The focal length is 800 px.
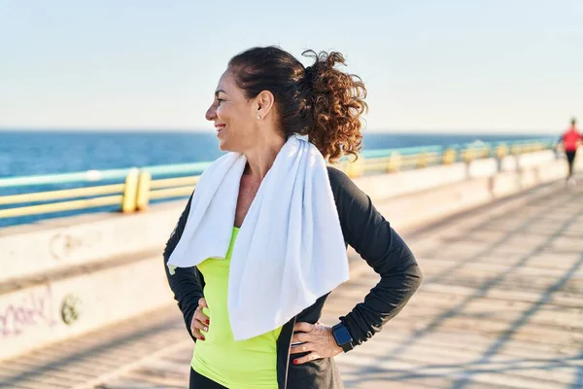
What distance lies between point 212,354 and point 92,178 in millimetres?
6482

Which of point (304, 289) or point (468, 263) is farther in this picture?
point (468, 263)

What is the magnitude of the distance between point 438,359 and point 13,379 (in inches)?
125

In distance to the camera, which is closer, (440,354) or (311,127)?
(311,127)

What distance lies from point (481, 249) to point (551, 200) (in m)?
9.24

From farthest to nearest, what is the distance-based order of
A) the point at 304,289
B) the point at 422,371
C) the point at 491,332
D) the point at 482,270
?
the point at 482,270, the point at 491,332, the point at 422,371, the point at 304,289

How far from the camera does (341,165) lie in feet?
50.8

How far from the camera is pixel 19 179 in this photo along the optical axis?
23.1 ft

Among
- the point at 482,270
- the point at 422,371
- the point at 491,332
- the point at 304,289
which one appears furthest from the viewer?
the point at 482,270

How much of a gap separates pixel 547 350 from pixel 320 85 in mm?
4926

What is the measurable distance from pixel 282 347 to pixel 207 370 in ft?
0.89

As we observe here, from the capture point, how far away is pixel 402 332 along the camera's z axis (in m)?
7.14

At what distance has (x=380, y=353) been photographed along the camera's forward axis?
6461 millimetres

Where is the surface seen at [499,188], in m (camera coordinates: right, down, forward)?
(5.72, -0.17, 22.08)

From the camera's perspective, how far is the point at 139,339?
6844 mm

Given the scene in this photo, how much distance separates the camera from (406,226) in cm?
1472

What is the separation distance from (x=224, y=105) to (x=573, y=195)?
21.0m

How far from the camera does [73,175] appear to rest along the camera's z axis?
8.10m

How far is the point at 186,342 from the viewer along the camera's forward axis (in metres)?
6.76

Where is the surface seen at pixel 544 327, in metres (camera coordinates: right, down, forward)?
(2.33, 1.22, 7.39)

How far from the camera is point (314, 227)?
230cm

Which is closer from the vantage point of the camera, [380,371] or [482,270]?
[380,371]

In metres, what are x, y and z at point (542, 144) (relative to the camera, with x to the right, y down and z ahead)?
(12.78, -2.55, 40.94)
